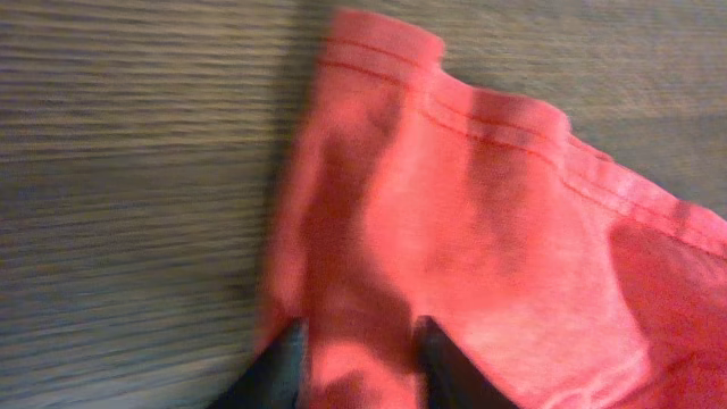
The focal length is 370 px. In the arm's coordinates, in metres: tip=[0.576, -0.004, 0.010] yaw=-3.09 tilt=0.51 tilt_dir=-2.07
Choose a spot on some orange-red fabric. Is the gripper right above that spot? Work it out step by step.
Orange-red fabric: at (462, 219)
Spot straight below the gripper: (352, 323)
Gap right in the image ≈ 0.037 m
Gap up in the image ≈ 0.029 m
Image right, in the arm's axes = (cos(yaw), sin(yaw)) = (cos(-3.09), sin(-3.09)) = (-0.999, -0.052)
Image up, in the arm's axes = (-sin(yaw), cos(yaw)) = (0.052, -0.999)
Move = gap right * image right + gap up * image up = 0.037 * (-0.999, -0.052) + 0.029 * (0.052, -0.999) = (-0.035, -0.031) m
Target = tip + move = (0.576, -0.004) + (-0.035, -0.031) = (0.541, -0.035) m
Distance to move = sqrt((-0.035)^2 + (-0.031)^2) = 0.047 m
Lined up (within 0.02 m)? 0.047 >= 0.02, so no
